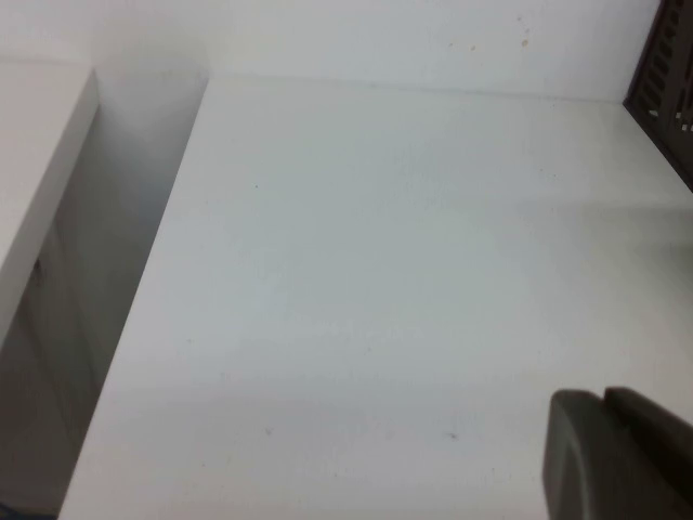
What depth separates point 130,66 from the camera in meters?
0.529

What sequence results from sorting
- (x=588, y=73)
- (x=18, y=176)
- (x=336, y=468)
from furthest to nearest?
(x=588, y=73)
(x=18, y=176)
(x=336, y=468)

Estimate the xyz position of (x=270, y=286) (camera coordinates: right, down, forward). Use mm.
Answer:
(-40, 10, 360)

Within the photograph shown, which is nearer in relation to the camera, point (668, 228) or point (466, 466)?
point (466, 466)

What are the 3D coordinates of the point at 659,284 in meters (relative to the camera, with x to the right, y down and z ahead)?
(0.192, 0.010, 0.400)

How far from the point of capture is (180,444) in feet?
0.917

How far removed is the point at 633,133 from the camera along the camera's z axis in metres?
0.550

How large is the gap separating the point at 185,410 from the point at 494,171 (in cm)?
29.2

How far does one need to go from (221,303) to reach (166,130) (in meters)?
0.276

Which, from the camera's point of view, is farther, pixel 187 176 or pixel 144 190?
pixel 144 190

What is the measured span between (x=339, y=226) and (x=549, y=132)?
0.750 ft

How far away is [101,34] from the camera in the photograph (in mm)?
512

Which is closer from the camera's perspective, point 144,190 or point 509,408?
point 509,408

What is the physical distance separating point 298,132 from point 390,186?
0.293 ft

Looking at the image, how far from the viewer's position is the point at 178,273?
359 millimetres

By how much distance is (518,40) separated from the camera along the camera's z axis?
0.554 meters

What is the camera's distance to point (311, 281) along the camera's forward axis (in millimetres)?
366

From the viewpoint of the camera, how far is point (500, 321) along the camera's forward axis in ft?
1.179

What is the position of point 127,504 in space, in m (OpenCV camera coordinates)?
(-0.084, 0.092, 0.257)

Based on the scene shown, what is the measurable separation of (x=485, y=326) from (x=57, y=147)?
30.3 centimetres

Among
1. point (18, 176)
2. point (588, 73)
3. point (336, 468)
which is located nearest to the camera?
point (336, 468)

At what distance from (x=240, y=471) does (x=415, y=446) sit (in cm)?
7.7

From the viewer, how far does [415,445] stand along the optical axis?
292 mm
